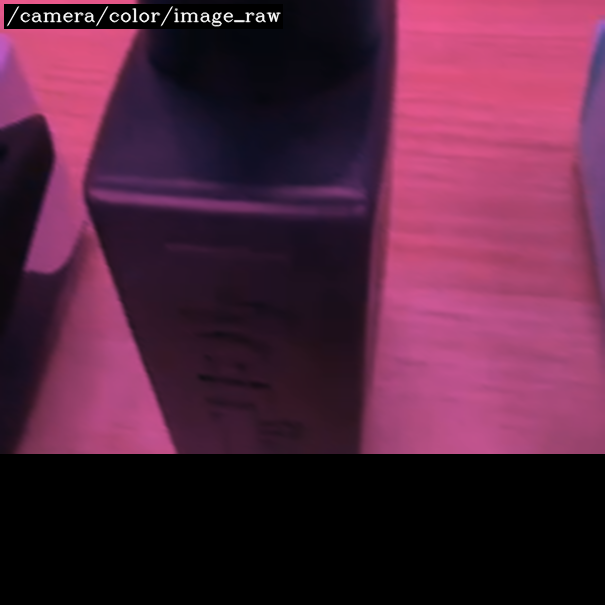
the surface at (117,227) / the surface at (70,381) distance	12.2 centimetres
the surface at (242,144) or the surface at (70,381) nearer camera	The surface at (242,144)
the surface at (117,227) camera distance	9.1 centimetres
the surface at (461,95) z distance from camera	28.0 centimetres
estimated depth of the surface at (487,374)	20.9 centimetres
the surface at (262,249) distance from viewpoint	9.2 centimetres
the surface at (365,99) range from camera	9.3 centimetres
